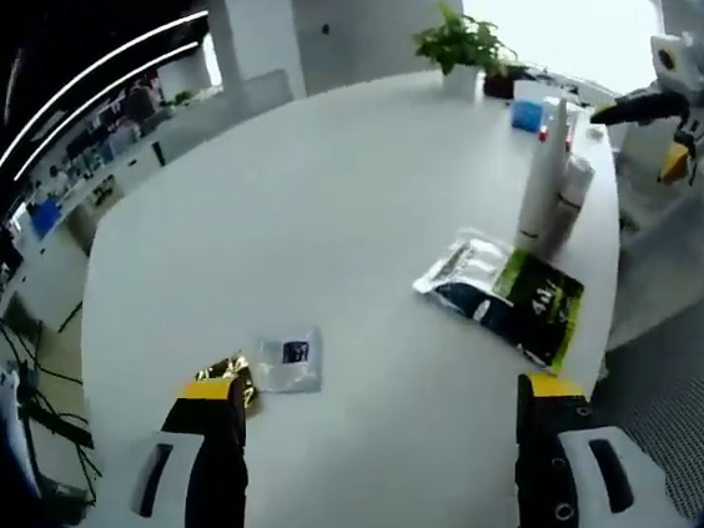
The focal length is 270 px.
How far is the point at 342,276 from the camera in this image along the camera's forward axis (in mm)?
271

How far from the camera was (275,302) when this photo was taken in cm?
26.0

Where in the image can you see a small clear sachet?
[290,361]

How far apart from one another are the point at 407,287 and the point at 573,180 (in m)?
0.195

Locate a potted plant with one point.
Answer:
(458, 40)

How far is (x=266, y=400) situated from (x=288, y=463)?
5.8 cm

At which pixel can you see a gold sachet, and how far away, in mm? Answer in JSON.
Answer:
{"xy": [224, 368], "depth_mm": 214}

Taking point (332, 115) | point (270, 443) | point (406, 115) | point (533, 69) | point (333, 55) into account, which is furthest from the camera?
point (333, 55)

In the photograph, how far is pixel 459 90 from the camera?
763mm

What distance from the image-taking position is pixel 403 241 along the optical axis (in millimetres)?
292

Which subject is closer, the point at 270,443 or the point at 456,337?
the point at 270,443

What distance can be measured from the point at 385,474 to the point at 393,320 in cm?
13.2

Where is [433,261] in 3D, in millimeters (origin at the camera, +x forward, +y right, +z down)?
(266, 85, -3)

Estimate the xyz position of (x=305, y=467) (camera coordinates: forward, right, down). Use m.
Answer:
(0.151, -0.038, 0.150)

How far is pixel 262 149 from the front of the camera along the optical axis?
0.573m

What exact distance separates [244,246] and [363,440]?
0.885 feet

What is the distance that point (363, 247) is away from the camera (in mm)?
294

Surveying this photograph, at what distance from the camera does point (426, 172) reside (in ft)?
1.271

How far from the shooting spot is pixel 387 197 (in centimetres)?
35.3

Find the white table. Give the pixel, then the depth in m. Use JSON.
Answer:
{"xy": [321, 184], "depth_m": 0.404}

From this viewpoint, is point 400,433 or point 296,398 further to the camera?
point 296,398
